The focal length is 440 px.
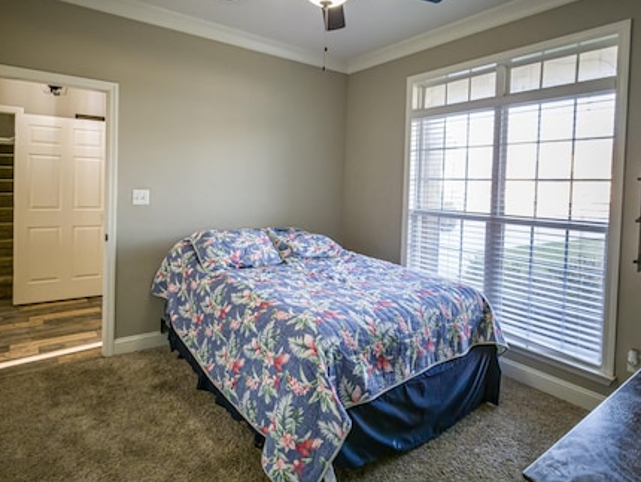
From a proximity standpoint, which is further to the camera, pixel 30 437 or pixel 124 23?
pixel 124 23

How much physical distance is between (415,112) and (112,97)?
2.46 m

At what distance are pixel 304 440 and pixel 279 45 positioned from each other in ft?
11.3

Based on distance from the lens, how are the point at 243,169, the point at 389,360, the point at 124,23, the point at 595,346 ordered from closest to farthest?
1. the point at 389,360
2. the point at 595,346
3. the point at 124,23
4. the point at 243,169

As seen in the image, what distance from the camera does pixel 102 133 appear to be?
5.20 metres

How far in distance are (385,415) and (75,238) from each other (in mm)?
4368

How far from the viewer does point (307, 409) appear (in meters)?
1.82

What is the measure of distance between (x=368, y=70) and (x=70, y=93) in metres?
3.50

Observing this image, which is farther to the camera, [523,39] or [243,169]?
[243,169]

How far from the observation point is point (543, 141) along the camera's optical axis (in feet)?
9.94

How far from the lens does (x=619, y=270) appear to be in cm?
265

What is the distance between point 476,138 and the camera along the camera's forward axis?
345cm

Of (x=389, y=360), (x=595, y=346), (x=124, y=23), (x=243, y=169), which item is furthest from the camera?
(x=243, y=169)

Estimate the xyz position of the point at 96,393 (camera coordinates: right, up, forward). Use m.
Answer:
(-1.45, -0.98, 2.86)

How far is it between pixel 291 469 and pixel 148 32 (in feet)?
10.7

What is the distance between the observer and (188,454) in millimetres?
2240

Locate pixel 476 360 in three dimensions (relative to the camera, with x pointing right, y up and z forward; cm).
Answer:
(95, -73, 270)

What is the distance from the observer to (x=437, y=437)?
2.44 metres

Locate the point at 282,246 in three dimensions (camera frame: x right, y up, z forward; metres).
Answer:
(-0.31, -0.05, 3.65)

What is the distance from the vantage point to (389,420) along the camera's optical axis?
7.17 feet

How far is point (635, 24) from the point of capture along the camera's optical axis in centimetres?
256

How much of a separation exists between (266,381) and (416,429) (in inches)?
34.5

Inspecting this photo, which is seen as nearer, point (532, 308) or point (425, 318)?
point (425, 318)
